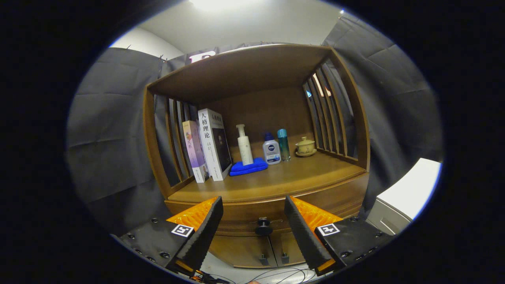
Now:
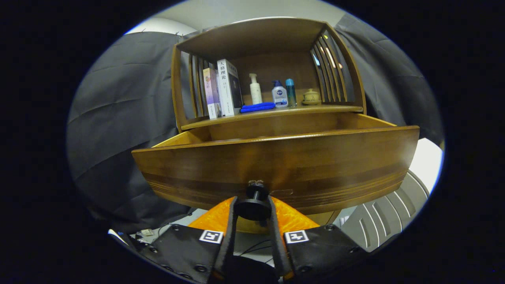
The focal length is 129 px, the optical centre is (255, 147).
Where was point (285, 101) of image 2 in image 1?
[278, 157]
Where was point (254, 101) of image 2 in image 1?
[243, 159]
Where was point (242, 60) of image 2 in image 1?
[227, 101]
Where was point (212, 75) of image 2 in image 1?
[193, 130]
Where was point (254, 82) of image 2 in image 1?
[242, 135]
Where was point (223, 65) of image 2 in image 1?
[205, 117]
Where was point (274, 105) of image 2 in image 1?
[266, 165]
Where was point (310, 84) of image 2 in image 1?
[303, 127]
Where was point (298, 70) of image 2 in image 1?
[289, 110]
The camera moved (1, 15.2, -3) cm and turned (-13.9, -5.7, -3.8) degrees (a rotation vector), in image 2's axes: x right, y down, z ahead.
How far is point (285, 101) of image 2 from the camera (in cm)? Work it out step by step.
In image 1: (278, 157)
Lens distortion: too large to triangulate
Depth by eye ≈ 50.2 cm
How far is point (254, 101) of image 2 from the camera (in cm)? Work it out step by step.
In image 1: (243, 159)
Lens distortion: too large to triangulate
Depth by eye ≈ 52.7 cm
